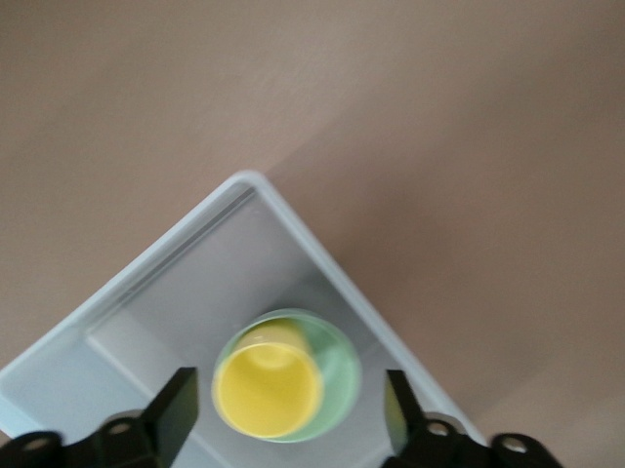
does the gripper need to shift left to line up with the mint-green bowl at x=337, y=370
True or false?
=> false
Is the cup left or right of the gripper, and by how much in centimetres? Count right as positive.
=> -2.7
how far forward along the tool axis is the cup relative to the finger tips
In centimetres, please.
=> 12.7
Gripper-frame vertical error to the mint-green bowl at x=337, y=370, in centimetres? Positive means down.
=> 7.6
